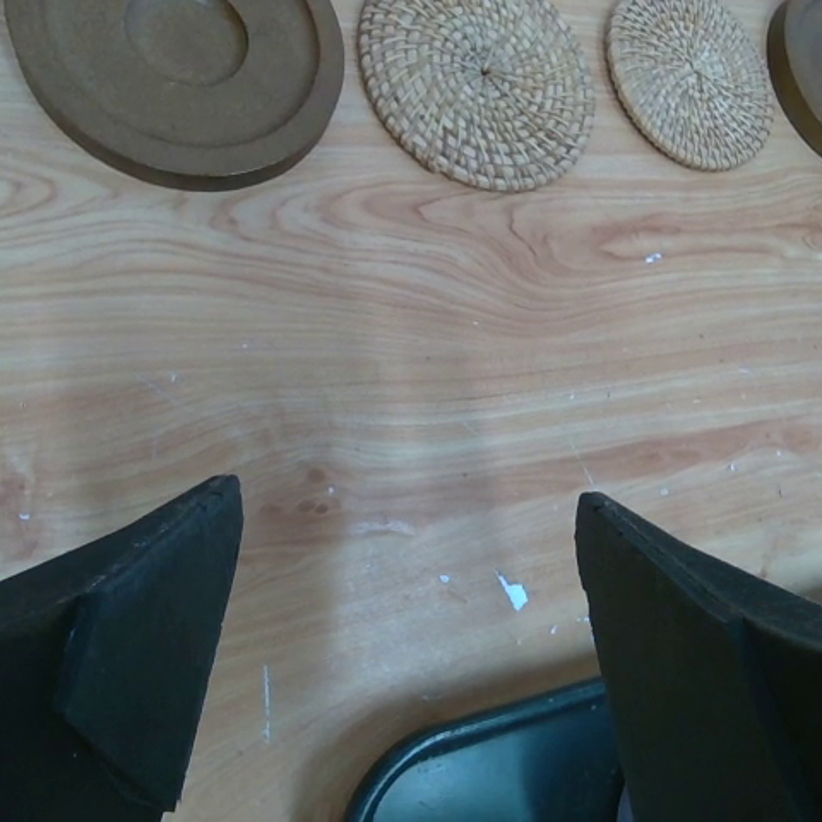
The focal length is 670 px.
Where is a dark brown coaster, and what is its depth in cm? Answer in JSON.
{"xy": [187, 93], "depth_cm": 22.5}
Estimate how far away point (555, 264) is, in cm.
27.5
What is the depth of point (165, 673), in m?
0.105
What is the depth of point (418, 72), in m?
0.261
